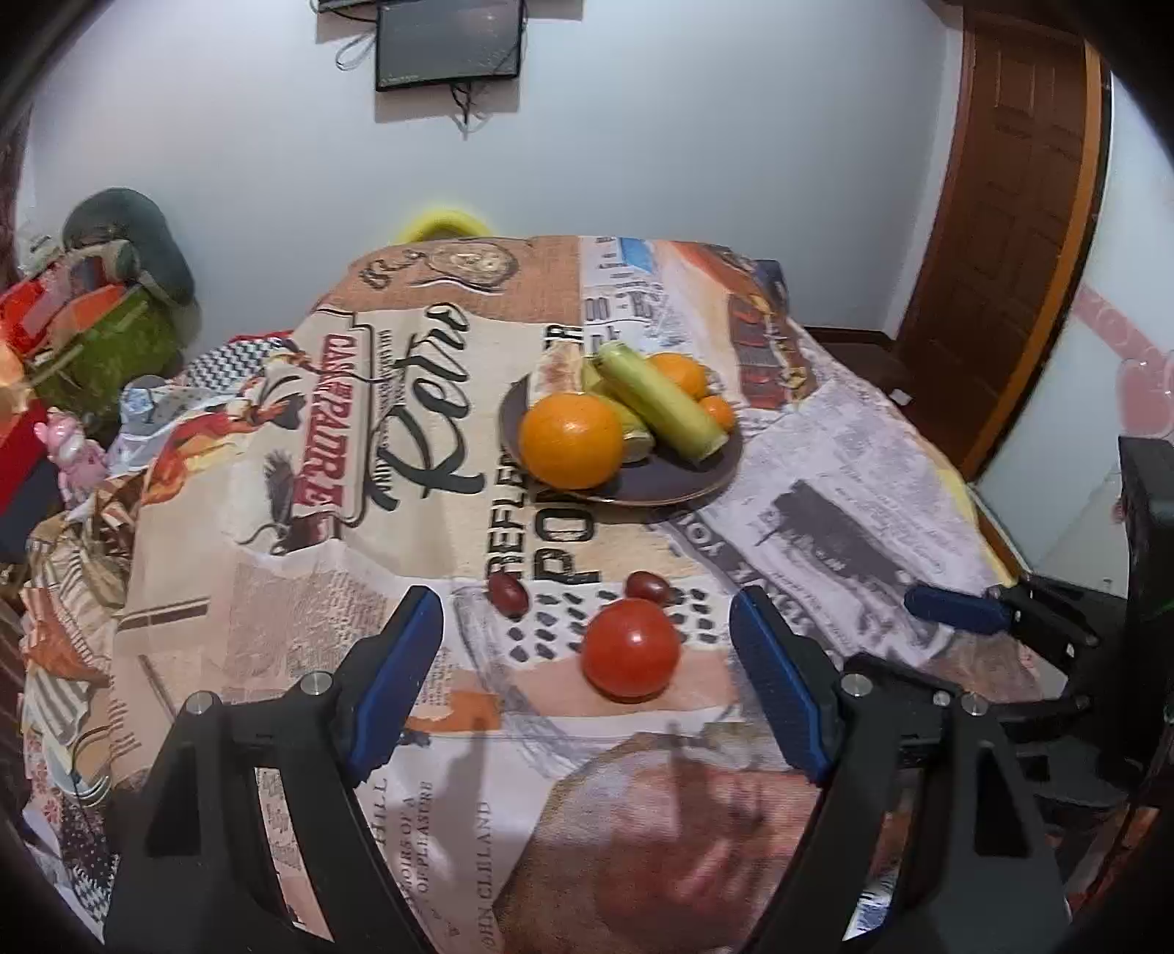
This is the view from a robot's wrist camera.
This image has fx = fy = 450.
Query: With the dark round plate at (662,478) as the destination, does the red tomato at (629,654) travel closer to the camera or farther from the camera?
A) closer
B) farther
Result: B)
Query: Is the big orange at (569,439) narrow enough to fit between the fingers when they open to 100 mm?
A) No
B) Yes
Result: B)
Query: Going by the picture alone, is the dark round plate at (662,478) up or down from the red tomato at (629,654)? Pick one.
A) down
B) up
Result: B)
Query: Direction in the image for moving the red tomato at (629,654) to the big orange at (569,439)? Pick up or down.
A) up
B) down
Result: A)
